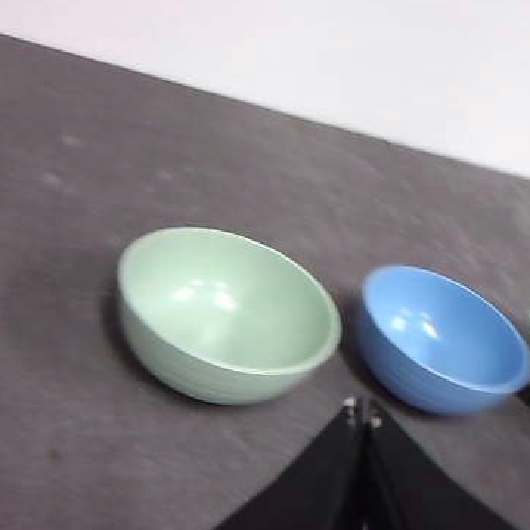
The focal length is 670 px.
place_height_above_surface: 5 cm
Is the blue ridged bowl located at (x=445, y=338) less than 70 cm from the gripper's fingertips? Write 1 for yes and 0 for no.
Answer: 1
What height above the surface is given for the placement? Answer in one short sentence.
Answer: The placement height given is 5 cm above the surface.
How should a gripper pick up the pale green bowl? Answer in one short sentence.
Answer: Pinch the rim gently with one finger inside the bowl and one outside, then lift it straight up.
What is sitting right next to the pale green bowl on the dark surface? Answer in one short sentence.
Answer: A blue bowl is next to the pale green bowl.
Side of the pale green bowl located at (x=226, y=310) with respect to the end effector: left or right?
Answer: left
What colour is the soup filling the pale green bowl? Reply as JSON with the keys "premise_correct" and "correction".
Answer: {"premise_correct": false, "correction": "There is no soup; the pale green bowl is empty."}
